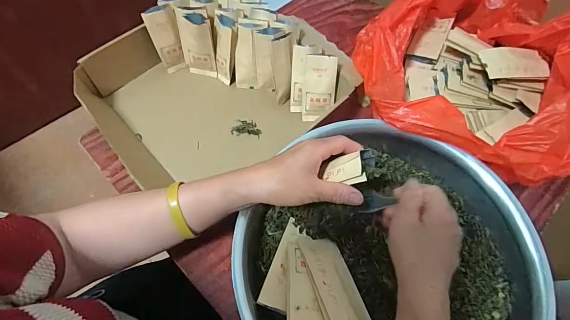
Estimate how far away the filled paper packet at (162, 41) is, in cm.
54.6
